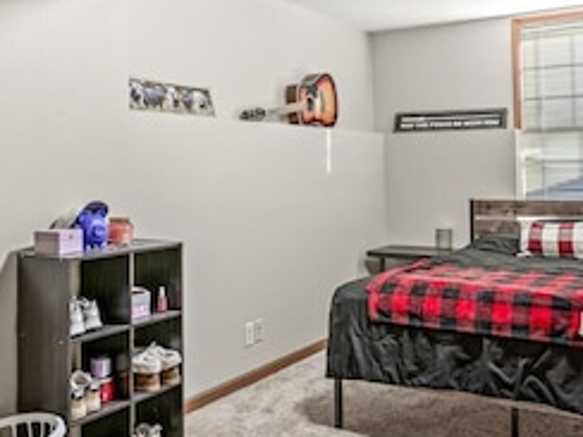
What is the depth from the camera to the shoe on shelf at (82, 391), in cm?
275.4
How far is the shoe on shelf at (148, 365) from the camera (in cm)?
302.8
